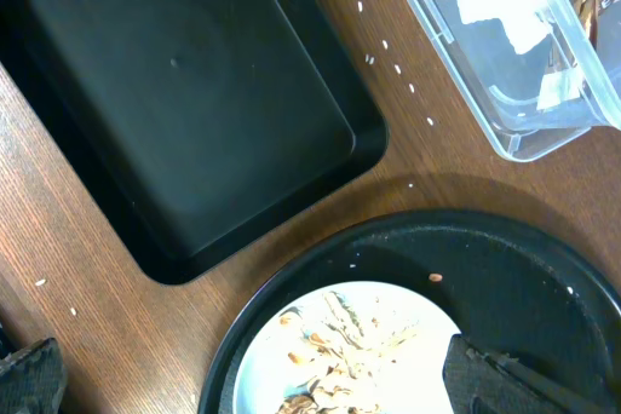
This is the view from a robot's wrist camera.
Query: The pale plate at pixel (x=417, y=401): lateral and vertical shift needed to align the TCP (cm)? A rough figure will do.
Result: 13 centimeters to the right, then 20 centimeters down
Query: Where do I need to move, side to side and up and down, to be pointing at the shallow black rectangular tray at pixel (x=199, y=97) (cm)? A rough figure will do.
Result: 4 centimeters to the left, then 3 centimeters up
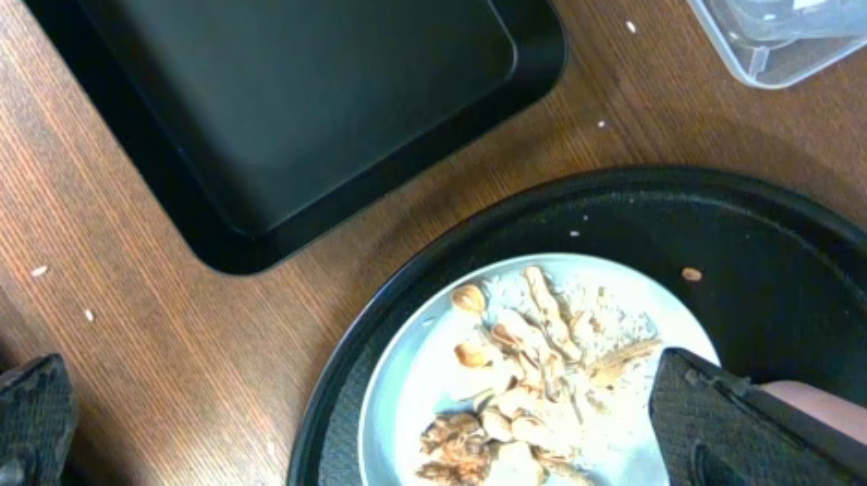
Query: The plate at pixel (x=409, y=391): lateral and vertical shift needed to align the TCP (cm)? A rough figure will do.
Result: 2 centimeters to the right, then 16 centimeters down
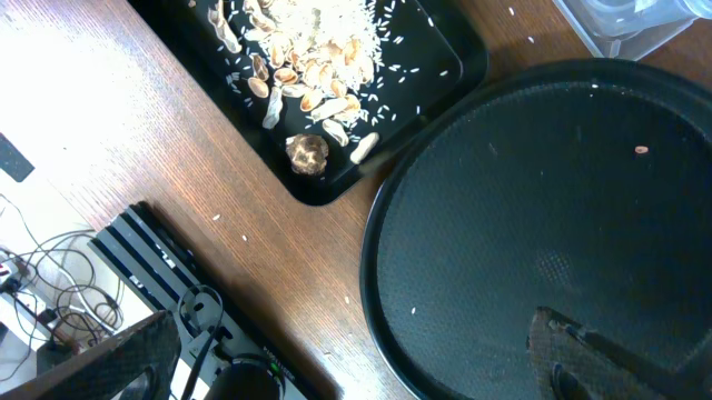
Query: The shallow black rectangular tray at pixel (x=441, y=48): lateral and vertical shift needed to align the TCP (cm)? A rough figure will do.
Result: 7 centimeters to the right, then 5 centimeters up
